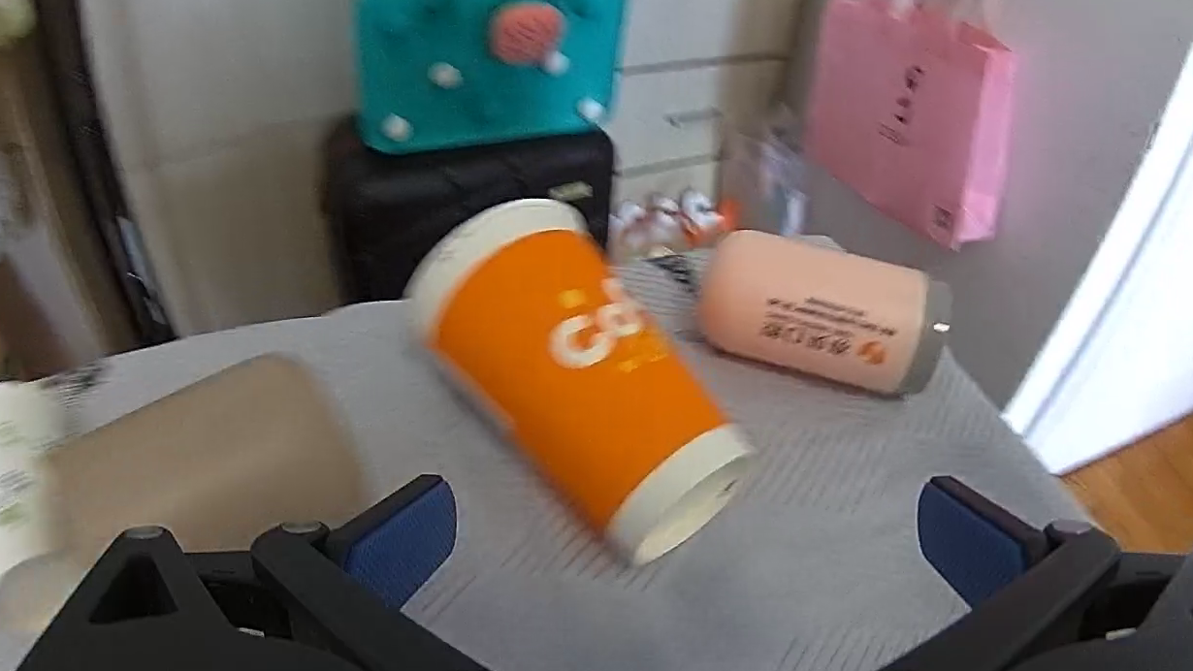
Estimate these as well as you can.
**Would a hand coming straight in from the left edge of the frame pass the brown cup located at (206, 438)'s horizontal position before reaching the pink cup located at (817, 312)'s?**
yes

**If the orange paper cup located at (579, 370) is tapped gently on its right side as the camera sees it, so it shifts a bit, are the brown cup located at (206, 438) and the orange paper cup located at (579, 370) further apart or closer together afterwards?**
closer together

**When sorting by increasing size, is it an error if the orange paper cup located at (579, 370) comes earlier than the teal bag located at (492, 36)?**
no

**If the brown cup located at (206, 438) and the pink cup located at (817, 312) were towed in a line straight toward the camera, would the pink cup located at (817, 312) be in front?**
no

